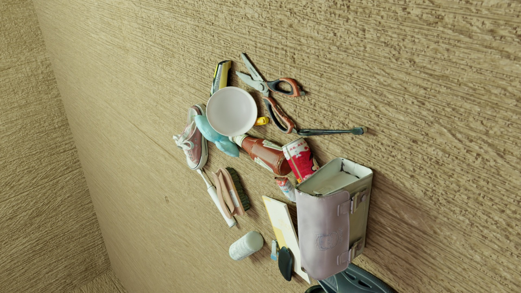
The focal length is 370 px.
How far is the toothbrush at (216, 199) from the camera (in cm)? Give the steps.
Edges: (198, 169), (233, 225)
Real size across the line of sight ~ 21.2 cm
Apparent size = sqrt((233 - 198)**2 + (225 - 169)**2) = 66 px
Depth = focal length * real size / apparent size = 370 * 21.2 / 66 = 118.8 cm
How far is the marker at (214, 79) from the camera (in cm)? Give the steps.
Edges: (218, 63), (211, 95)
Real size across the line of sight ~ 8.6 cm
Apparent size = sqrt((218 - 211)**2 + (95 - 63)**2) = 33 px
Depth = focal length * real size / apparent size = 370 * 8.6 / 33 = 96.4 cm
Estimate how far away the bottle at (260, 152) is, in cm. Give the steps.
Edges: (229, 137), (289, 172)
Real size across the line of sight ~ 16.5 cm
Apparent size = sqrt((289 - 229)**2 + (172 - 137)**2) = 69 px
Depth = focal length * real size / apparent size = 370 * 16.5 / 69 = 88.5 cm
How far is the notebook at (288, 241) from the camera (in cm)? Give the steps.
Edges: (262, 196), (310, 283)
Real size across the line of sight ~ 25.2 cm
Apparent size = sqrt((310 - 262)**2 + (283 - 196)**2) = 99 px
Depth = focal length * real size / apparent size = 370 * 25.2 / 99 = 94.2 cm
